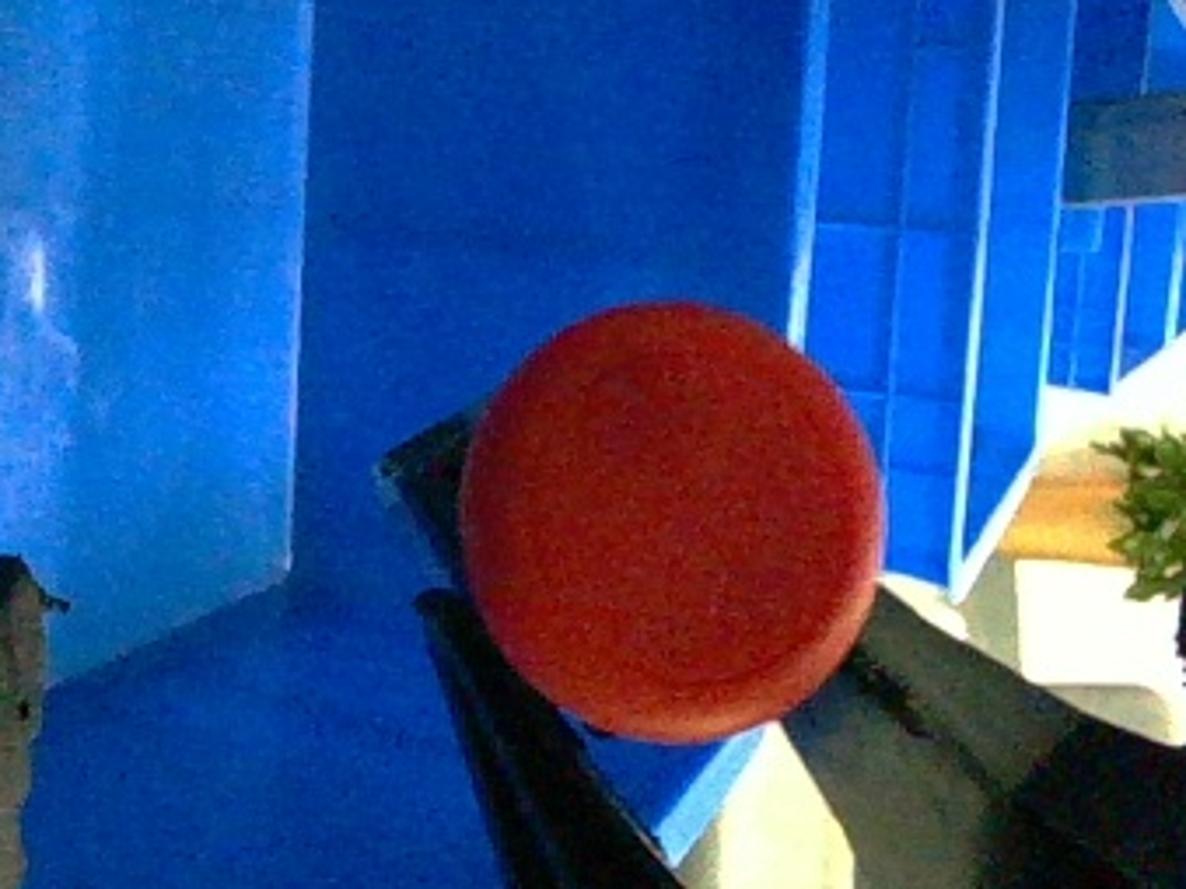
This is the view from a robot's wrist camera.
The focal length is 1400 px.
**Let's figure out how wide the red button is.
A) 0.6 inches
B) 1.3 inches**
B)

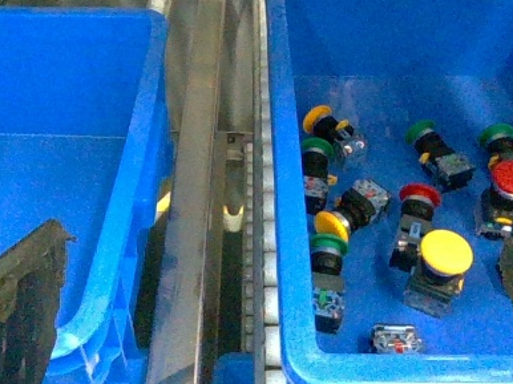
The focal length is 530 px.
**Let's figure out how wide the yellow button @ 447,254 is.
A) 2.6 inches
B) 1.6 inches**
B)

